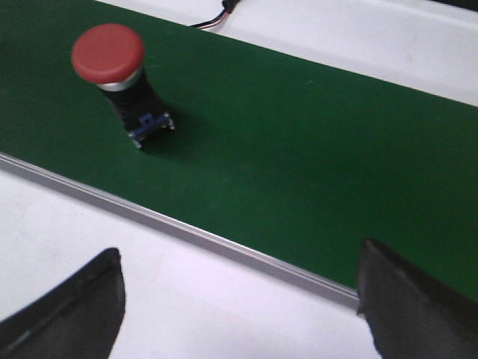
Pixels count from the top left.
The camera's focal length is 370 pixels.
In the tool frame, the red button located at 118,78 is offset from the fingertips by 63 millimetres to the left, 49 millimetres up and 90 millimetres forward.
